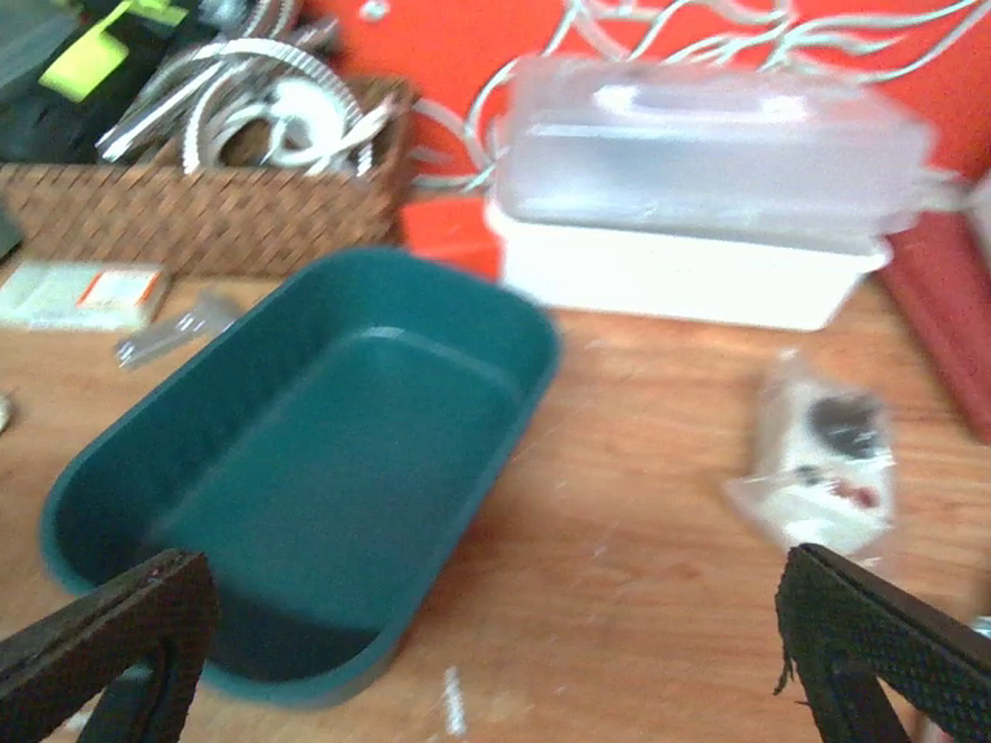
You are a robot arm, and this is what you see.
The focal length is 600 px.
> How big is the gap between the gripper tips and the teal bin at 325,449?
26.5 centimeters
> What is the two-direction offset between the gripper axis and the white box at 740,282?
right: 16.4 centimeters; down: 5.9 centimeters
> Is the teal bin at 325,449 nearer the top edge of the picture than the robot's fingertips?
yes
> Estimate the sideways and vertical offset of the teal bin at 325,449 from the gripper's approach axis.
left: 9.9 centimeters; down: 12.3 centimeters
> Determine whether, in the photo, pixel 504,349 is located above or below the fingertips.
above
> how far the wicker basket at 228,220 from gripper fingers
37.4 centimeters
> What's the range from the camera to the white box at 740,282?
40.9 centimeters
